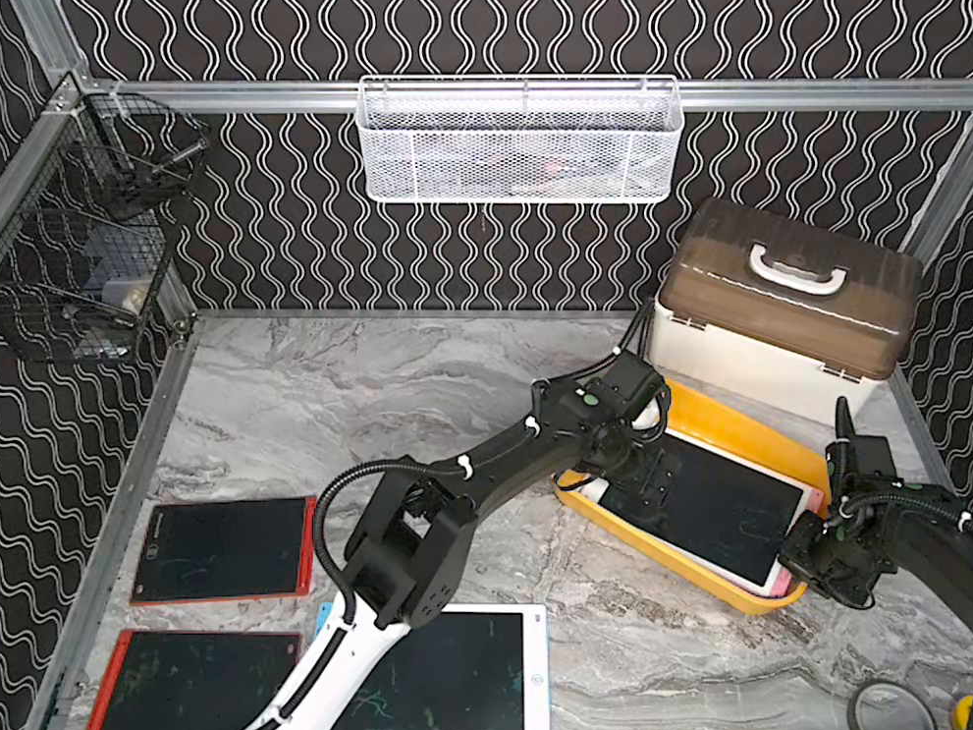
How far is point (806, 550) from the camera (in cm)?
82.3
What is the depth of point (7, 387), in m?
0.83
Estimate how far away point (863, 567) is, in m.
0.74
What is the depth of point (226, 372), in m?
1.16
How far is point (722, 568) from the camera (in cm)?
91.1
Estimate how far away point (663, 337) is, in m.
1.08
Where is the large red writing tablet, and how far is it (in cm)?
(162, 693), 85.2 cm
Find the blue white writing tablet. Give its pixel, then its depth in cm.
(471, 688), 85.5 cm
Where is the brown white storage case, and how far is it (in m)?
(786, 314), 0.992 m
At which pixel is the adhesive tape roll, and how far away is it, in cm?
(882, 711), 83.5 cm
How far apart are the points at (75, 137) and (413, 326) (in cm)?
53.5
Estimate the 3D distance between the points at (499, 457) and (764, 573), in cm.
43.6
